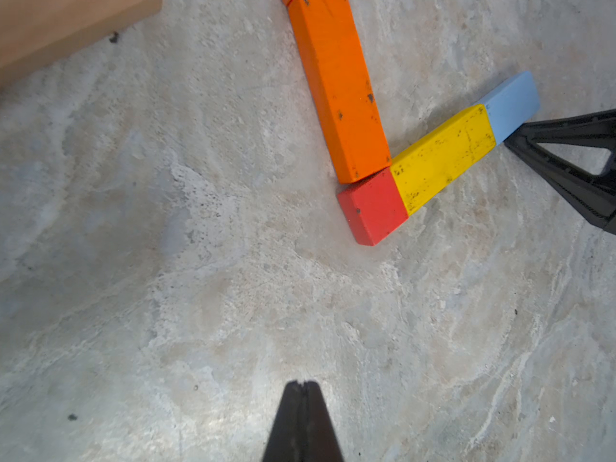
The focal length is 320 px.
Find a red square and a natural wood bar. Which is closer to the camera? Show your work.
Red square: at (373, 212), depth ≈ 17.2 cm
Natural wood bar: at (33, 12), depth ≈ 11.0 cm
Depths: 11.0 < 17.2
Answer: natural wood bar
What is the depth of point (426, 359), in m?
0.211
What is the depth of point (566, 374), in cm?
28.7
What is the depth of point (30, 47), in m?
0.110
